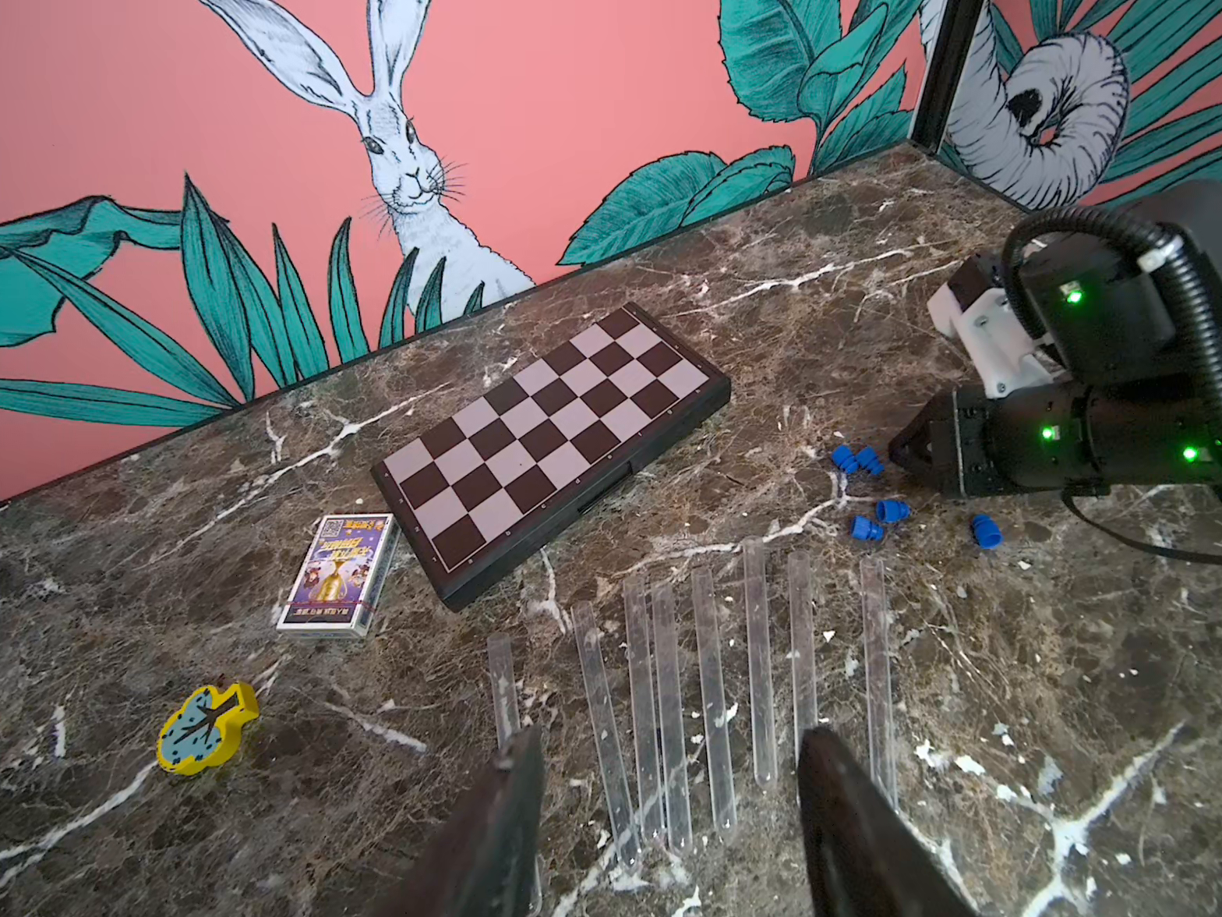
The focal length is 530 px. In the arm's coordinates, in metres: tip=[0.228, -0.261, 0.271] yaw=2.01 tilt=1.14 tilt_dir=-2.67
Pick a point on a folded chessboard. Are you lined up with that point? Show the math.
Folded chessboard: at (549, 441)
Going straight down, the gripper lands at: (693, 848)
Offset right in the image ≈ -0.109 m
Offset up in the image ≈ 0.257 m
Image right, in the arm's axes = (cos(yaw), sin(yaw)) = (cos(2.01), sin(2.01)) = (-0.425, 0.905)
Image up, in the arm's axes = (-sin(yaw), cos(yaw)) = (-0.905, -0.425)
Move = offset right × image right + offset up × image up = -0.109 × (-0.425, 0.905) + 0.257 × (-0.905, -0.425) = (-0.186, -0.208) m
New position = tip + move = (0.228, -0.261) + (-0.186, -0.208) = (0.042, -0.469) m
Length of the move = √((-0.186)² + (-0.208)²) = 0.279 m
Lined up (within 0.02 m)? 0.279 ≥ 0.02, so no
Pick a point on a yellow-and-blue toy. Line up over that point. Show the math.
Yellow-and-blue toy: at (206, 730)
Going straight down, the gripper lands at: (693, 848)
Offset right in the image ≈ -0.317 m
Offset up in the image ≈ 0.059 m
Image right, in the arm's axes = (cos(yaw), sin(yaw)) = (cos(2.01), sin(2.01)) = (-0.425, 0.905)
Image up, in the arm's axes = (-sin(yaw), cos(yaw)) = (-0.905, -0.425)
Move = offset right × image right + offset up × image up = -0.317 × (-0.425, 0.905) + 0.059 × (-0.905, -0.425) = (0.081, -0.312) m
New position = tip + move = (0.228, -0.261) + (0.081, -0.312) = (0.309, -0.573) m
Length of the move = √(0.081² + (-0.312)²) = 0.322 m
Lined up already (within 0.02 m)? 0.322 ≥ 0.02, so no
